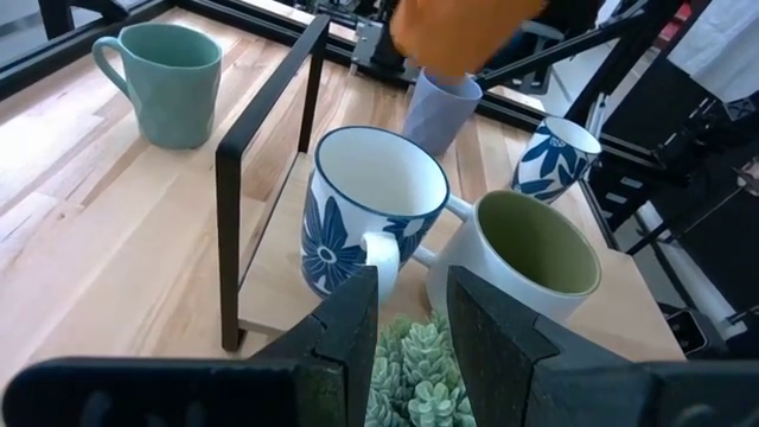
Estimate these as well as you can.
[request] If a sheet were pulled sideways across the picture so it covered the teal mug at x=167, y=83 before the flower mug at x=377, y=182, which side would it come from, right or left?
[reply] left
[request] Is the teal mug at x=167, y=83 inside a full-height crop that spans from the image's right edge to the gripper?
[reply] no
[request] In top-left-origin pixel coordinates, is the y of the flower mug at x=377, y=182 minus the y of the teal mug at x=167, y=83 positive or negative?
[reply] positive
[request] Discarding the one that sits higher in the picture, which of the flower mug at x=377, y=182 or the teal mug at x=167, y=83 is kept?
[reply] the flower mug
